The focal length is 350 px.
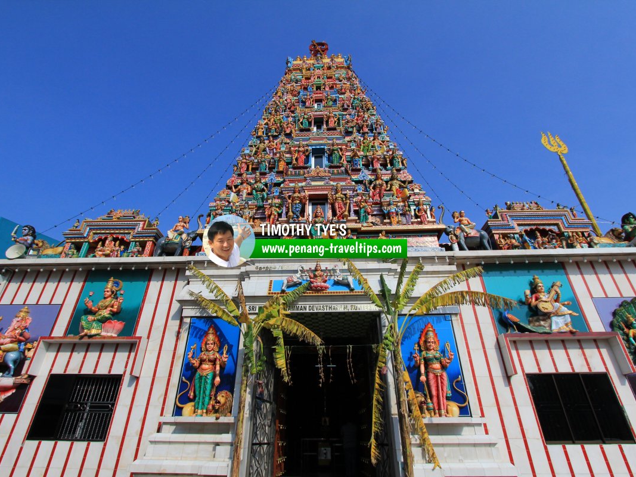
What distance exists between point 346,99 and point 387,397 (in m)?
19.7

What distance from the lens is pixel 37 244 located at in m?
14.5

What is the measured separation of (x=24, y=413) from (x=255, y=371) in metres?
8.29

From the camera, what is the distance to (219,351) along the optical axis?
11641 mm

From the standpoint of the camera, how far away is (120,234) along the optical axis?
50.9 ft

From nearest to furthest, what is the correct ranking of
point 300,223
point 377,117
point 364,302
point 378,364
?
point 378,364
point 364,302
point 300,223
point 377,117

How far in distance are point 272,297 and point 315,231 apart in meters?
4.30

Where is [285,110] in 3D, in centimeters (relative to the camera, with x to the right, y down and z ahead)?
(-227, -877, 2370)

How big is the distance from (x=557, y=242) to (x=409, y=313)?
901cm

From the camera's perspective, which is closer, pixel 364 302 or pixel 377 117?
pixel 364 302

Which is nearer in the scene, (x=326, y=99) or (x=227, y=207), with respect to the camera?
(x=227, y=207)

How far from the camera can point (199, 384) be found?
11.1 m

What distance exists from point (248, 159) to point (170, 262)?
8.41m

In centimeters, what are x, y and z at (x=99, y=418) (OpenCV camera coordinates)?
(-721, 591, 1119)

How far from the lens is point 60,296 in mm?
13157

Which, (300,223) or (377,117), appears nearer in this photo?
(300,223)

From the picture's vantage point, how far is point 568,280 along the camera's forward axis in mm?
12995

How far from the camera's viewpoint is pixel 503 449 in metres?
10.4

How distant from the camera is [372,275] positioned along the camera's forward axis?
12.8 m

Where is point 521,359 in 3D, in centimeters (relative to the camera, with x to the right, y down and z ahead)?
(668, 396, 1163)

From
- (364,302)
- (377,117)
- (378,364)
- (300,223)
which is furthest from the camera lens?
(377,117)

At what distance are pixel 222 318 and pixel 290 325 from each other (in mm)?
2079

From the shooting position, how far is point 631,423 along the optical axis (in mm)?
10730
